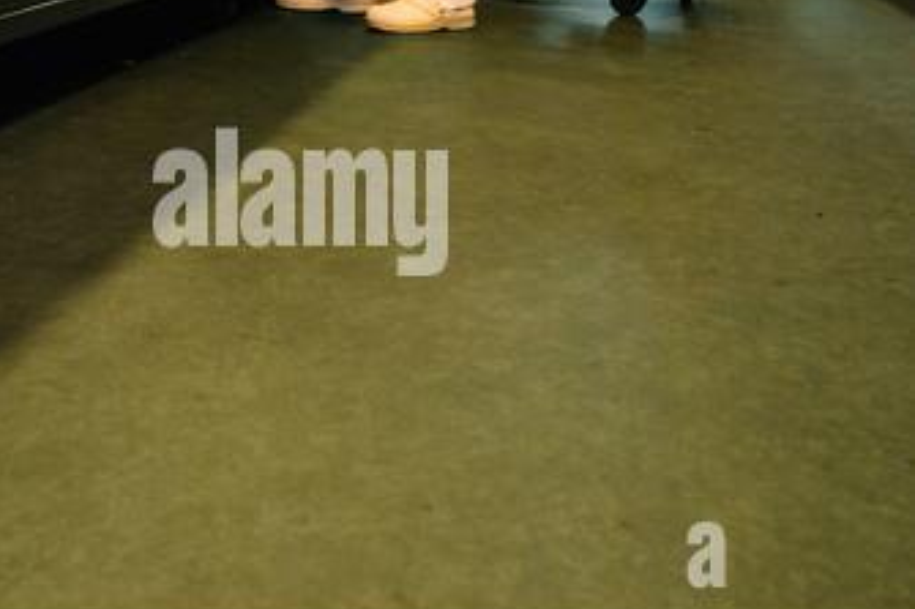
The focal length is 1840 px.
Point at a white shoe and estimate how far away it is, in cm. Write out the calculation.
Position in the image: (419, 17)
Opposite edges: (370, 15), (473, 17)
Apparent span = √((473 - 370)² + (17 - 15)²) = 103 px
Physical span ≈ 25.9 cm
Distance from the camera = focal length · physical span / apparent span = 1840 · 25.9 / 103 = 462.7 cm
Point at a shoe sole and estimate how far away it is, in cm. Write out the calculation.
Position in the image: (427, 28)
Opposite edges: (372, 28), (473, 25)
Apparent span = √((473 - 372)² + (28 - 25)²) = 101 px
Physical span ≈ 26.1 cm
Distance from the camera = focal length · physical span / apparent span = 1840 · 26.1 / 101 = 475.5 cm
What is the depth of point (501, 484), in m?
2.63
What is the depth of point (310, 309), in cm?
296.6
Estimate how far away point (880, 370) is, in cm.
285.9
